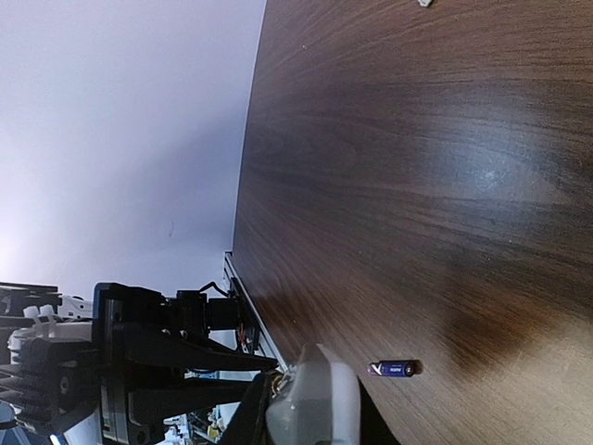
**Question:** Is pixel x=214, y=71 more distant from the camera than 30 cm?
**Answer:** Yep

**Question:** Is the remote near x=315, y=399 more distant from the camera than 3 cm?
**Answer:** Yep

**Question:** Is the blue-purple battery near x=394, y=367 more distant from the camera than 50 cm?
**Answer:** Nope

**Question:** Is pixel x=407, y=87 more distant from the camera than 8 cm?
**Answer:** Yep

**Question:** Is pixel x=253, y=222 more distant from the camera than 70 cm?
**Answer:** Nope

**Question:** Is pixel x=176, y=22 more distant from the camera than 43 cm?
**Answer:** Yep

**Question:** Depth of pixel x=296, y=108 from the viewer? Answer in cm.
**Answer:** 38.8 cm

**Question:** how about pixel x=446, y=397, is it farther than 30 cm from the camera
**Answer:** Nope

